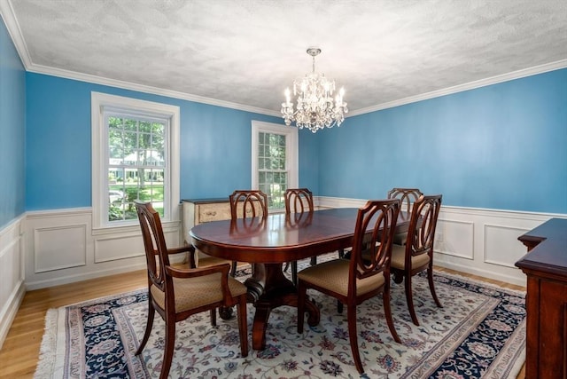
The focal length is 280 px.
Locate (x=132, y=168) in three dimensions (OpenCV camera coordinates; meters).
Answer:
(-2.01, -0.28, 3.68)

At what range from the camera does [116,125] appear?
3553mm

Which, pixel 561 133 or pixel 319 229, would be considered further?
pixel 561 133

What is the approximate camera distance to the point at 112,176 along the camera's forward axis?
3551 millimetres

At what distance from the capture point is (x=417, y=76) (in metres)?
3.22

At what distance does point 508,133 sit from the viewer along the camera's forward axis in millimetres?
3189

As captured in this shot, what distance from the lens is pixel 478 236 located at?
3.40 m

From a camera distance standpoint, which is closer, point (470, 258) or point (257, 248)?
point (257, 248)

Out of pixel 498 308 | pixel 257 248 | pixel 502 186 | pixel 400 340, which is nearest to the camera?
pixel 257 248

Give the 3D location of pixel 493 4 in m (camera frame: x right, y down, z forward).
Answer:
(1.42, -1.25, 1.88)

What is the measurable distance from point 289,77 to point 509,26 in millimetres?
2033

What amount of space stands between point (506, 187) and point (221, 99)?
392 centimetres

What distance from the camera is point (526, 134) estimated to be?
10.0 ft

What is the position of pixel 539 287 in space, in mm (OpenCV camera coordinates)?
(883, 337, 956)

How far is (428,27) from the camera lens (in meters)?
2.15

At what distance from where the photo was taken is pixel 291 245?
1651 millimetres

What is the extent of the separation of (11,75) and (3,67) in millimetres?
367

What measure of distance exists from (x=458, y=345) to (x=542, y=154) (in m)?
2.37

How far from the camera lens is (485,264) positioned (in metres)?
3.33

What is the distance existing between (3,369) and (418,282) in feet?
11.6

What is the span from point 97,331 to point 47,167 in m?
1.98

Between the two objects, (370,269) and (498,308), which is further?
(498,308)

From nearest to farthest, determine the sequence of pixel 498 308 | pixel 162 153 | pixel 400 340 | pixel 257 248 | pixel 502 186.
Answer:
pixel 257 248, pixel 400 340, pixel 498 308, pixel 502 186, pixel 162 153
